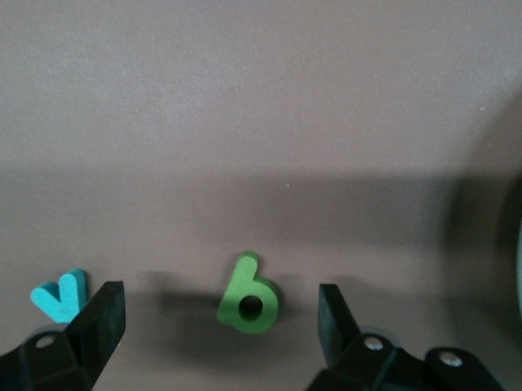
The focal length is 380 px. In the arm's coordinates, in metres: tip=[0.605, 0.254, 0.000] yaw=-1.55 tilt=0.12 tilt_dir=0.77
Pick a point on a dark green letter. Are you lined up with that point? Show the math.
Dark green letter: at (250, 293)
Spot straight below the gripper: (224, 296)
Gap right in the image ≈ 0.012 m
Gap up in the image ≈ 0.003 m
Image right, in the arm's axes = (cos(yaw), sin(yaw)) = (cos(-1.55), sin(-1.55)) = (0.021, -1.000)
Image up, in the arm's axes = (-sin(yaw), cos(yaw)) = (1.000, 0.021)
Move = gap right * image right + gap up * image up = 0.012 * (0.021, -1.000) + 0.003 * (1.000, 0.021) = (0.003, -0.012) m
New position = tip + move = (0.605, 0.254) + (0.003, -0.012) = (0.608, 0.242) m
Distance to move = sqrt(0.003^2 + (-0.012)^2) = 0.012 m
Lined up (within 0.02 m)? 0.012 < 0.02, so yes
